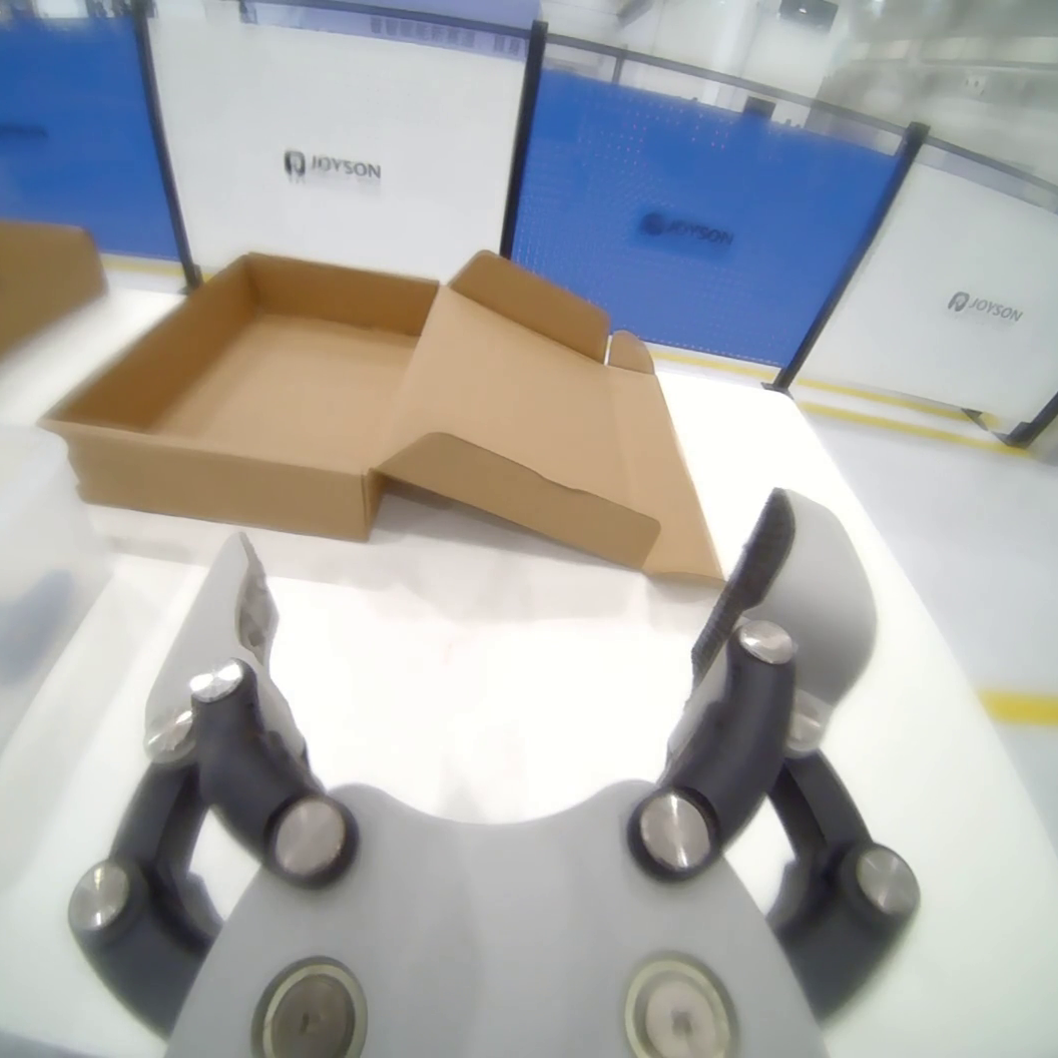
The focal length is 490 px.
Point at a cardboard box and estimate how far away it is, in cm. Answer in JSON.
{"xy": [290, 387], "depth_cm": 45.6}
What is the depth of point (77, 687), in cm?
25.0
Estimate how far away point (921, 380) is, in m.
2.45
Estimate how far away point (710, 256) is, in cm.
210.0
